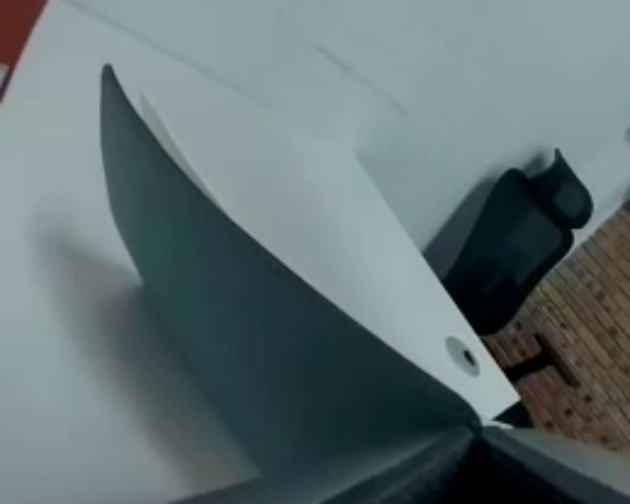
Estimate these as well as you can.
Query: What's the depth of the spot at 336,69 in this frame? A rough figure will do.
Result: About 63 centimeters.
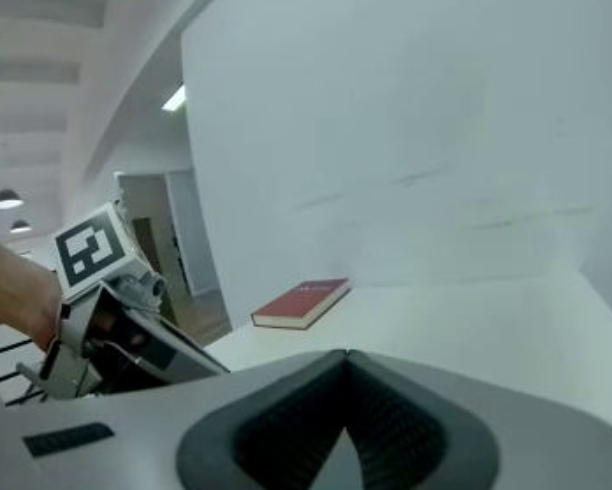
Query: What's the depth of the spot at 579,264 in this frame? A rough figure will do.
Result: About 41 centimeters.
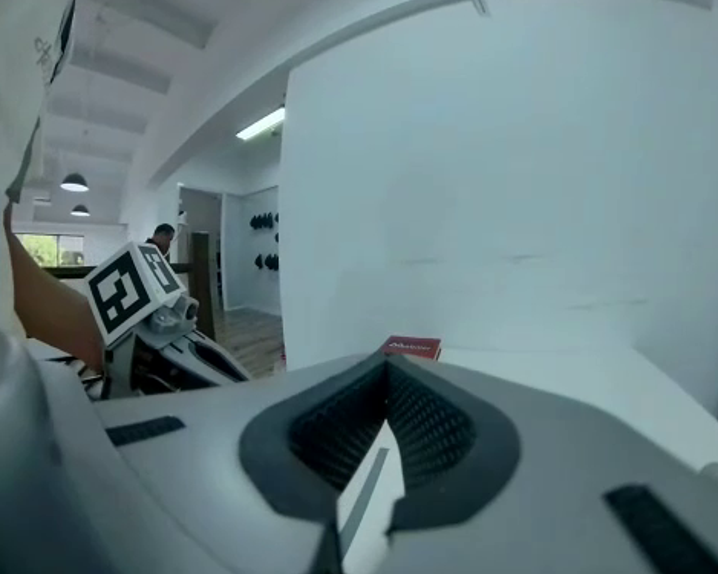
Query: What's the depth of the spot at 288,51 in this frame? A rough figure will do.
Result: About 86 centimeters.
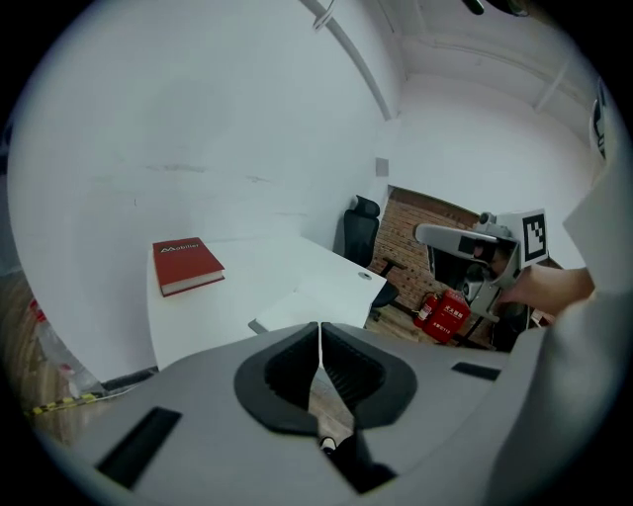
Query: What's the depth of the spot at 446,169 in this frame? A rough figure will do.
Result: About 112 centimeters.
